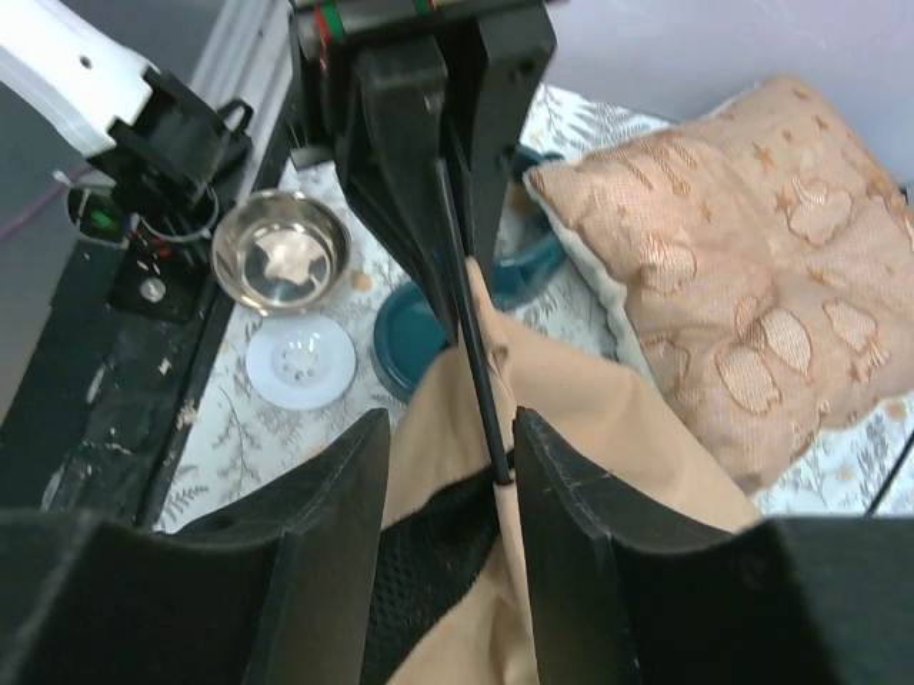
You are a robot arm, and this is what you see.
1. If I add a logo on one half, which half makes it overlap the white disc, right or left?
left
2. Nudging the white disc sideways with fingers on its left side in the camera's view: away from the gripper or toward the gripper?
toward the gripper
